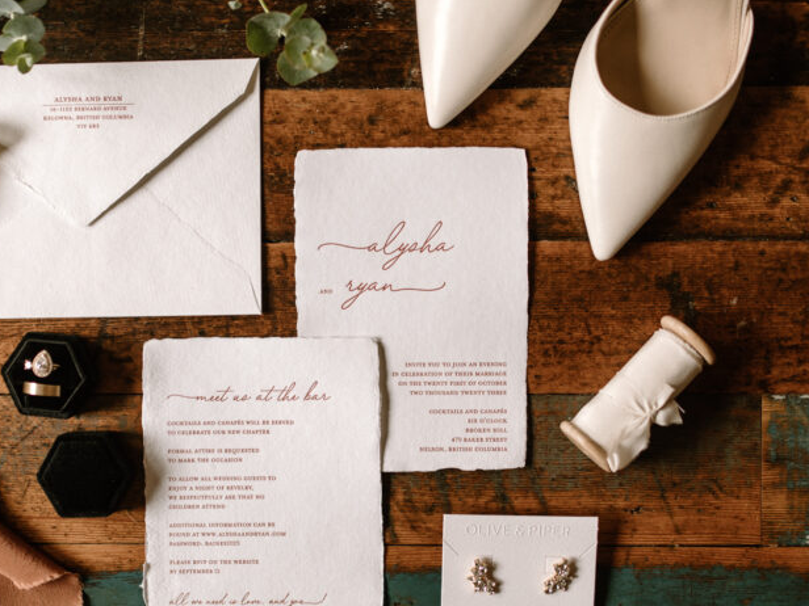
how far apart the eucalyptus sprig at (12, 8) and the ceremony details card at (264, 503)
~28.6 cm.

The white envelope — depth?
~48.8 cm.

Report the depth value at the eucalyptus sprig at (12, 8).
~45.8 cm.

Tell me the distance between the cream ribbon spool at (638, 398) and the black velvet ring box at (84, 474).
~29.1 cm.

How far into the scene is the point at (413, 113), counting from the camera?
~49.1 cm.

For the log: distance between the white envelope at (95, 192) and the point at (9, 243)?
~5.5 cm.

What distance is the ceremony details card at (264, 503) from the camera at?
~49.7 cm.

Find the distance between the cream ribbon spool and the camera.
~46.7 cm.

